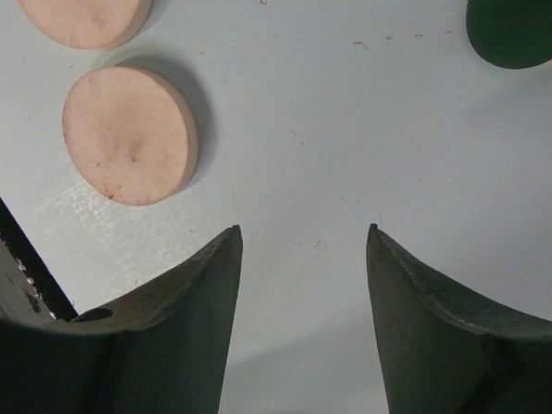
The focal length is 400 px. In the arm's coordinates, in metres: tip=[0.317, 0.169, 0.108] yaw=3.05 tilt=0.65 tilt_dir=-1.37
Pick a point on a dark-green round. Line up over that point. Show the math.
Dark-green round: pixel (529, 2)
Where the gripper would land: (336, 177)
Error right in the picture ~ 0.087 m
Error up in the picture ~ 0.090 m
Picture right, in the arm's axes = (cos(yaw), sin(yaw)) = (cos(3.05), sin(3.05)) = (-0.996, 0.091)
Picture up, in the arm's axes = (-sin(yaw), cos(yaw)) = (-0.091, -0.996)
Move = error right * picture right + error up * picture up = 0.087 * (-0.996, 0.091) + 0.090 * (-0.091, -0.996) = (-0.095, -0.082) m
Goal = tip + move = (0.317, 0.169) + (-0.095, -0.082) = (0.222, 0.087) m
Distance to move = sqrt((-0.095)**2 + (-0.082)**2) = 0.125 m
Already lined up (within 0.02 m)? 0.125 >= 0.02, so no
